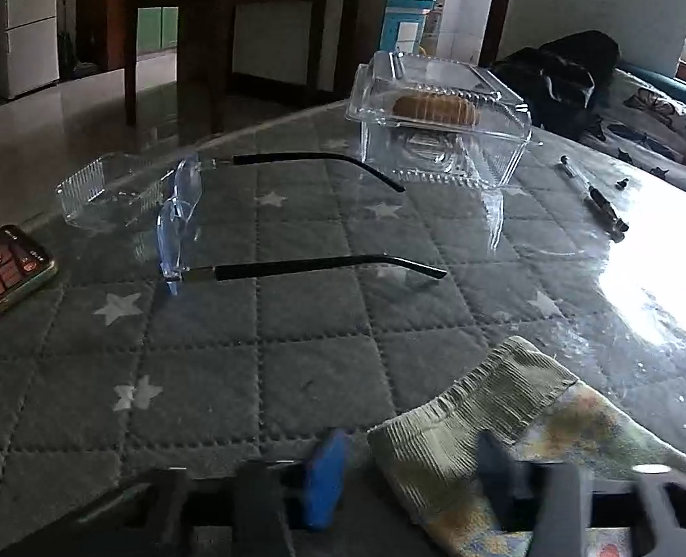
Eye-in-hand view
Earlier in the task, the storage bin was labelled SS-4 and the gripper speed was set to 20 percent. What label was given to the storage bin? The storage bin was labelled SS-4.
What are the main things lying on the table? There are glasses, a clear plastic container with a brown item inside, a pen, and a patterned cloth with a ribbed edge.
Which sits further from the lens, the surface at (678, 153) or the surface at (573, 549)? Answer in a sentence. The surface at (678, 153) is farther.
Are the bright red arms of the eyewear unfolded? They're unfolded, but black, not red.
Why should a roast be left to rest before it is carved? Resting lets the meat hold on to more of its juices when it is cut.
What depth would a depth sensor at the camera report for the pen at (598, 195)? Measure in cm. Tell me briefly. Looks like 37.2 centimetres.
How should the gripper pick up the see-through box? Grip it gently so the thin plastic doesn't crush.
